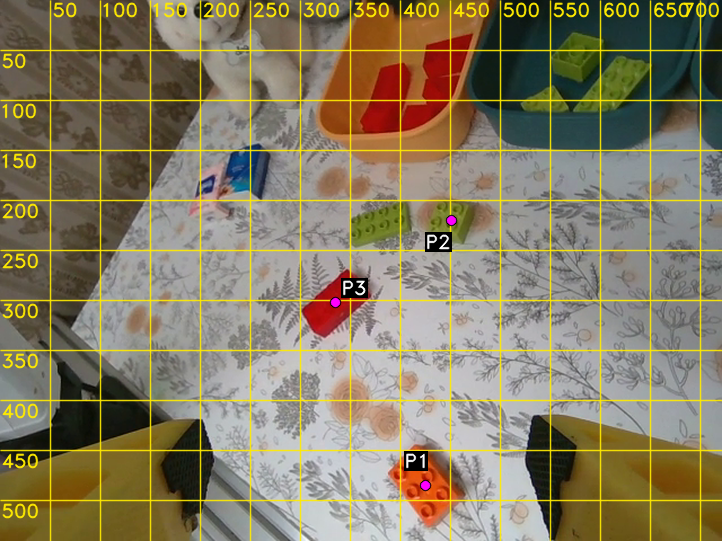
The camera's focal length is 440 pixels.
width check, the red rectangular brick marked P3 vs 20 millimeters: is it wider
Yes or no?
yes
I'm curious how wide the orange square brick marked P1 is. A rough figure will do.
The orange square brick marked P1: about 34 millimeters.
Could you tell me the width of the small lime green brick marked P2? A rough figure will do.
About 36 millimeters, judging by the image.
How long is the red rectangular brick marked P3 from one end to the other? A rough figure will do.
67 millimeters end to end.
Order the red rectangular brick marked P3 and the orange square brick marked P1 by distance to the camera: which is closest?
The orange square brick is closer to the camera.
